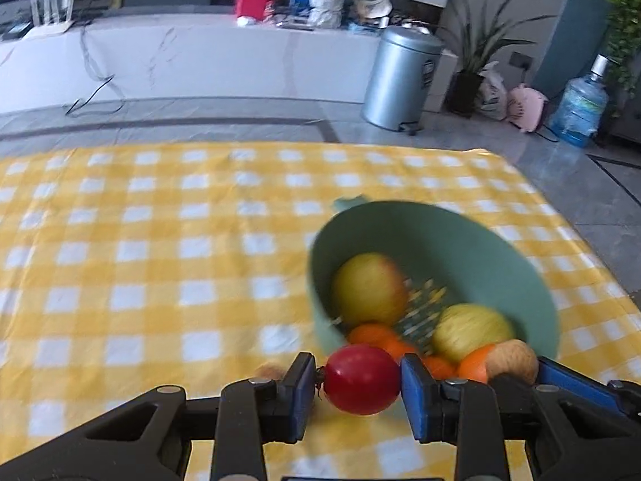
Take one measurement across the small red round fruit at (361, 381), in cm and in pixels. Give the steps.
Real span ≈ 2.6 cm
Edges: (361, 344), (361, 415)
Span in the image = 415 − 344 = 71 px
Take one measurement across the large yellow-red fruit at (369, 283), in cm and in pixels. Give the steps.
Real span ≈ 5.5 cm
Edges: (368, 253), (371, 321)
Span in the image = √((371 − 368)² + (321 − 253)²) = 68 px
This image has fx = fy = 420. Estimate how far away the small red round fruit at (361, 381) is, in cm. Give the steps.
Distance from the camera = focal length × real span ÷ span in the image = 420 × 2.6 ÷ 71 = 15.4 cm
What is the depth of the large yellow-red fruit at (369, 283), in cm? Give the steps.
Distance from the camera = focal length × real span ÷ span in the image = 420 × 5.5 ÷ 68 = 34.0 cm
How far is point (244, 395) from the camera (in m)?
0.095
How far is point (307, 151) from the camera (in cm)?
54.9
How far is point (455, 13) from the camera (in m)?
1.814
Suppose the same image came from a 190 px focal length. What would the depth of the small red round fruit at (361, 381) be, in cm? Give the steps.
Distance from the camera = focal length × real span ÷ span in the image = 190 × 2.6 ÷ 71 = 7.0 cm
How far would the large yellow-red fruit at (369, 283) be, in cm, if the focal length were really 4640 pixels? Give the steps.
Distance from the camera = focal length × real span ÷ span in the image = 4640 × 5.5 ÷ 68 = 375.3 cm
